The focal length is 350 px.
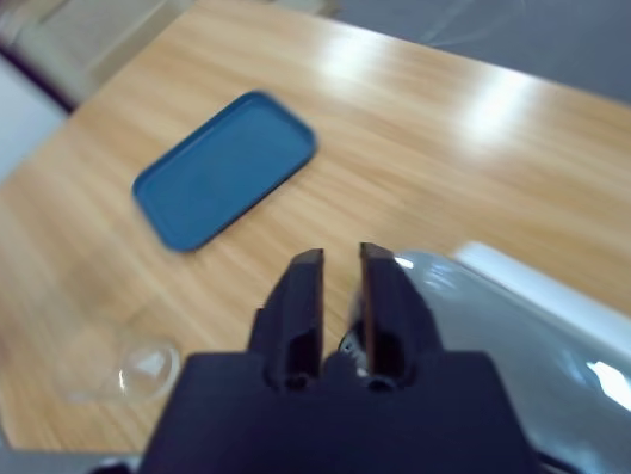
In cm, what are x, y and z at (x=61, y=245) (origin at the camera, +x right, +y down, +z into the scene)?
(-35.4, 1.3, 51.6)

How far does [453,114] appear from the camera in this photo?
432mm

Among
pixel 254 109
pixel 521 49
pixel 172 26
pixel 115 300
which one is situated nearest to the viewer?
pixel 115 300

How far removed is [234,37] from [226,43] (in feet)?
0.058

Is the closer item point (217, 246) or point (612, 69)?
point (217, 246)

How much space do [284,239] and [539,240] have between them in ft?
0.875

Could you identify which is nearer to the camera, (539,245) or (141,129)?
(539,245)

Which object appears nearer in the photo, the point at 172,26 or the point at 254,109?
the point at 254,109

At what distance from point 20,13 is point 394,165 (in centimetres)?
79.6

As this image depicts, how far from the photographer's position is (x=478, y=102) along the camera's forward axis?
428mm

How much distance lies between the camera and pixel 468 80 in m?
0.449

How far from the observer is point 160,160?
52.9 cm

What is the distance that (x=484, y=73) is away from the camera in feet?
1.464

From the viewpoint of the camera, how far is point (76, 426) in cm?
37.1

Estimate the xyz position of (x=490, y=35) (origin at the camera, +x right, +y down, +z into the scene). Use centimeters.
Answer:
(74.7, -85.7, 153.9)

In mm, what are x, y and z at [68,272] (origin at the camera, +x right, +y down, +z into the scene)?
(-327, 48, 486)

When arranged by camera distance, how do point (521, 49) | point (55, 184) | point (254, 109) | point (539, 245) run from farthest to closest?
point (521, 49), point (55, 184), point (254, 109), point (539, 245)

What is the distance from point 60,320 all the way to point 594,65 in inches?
70.46

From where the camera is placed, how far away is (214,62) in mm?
624

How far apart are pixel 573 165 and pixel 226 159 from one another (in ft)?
1.366

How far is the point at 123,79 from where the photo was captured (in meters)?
0.680

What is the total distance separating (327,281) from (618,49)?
1669 millimetres

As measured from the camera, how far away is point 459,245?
1.154ft
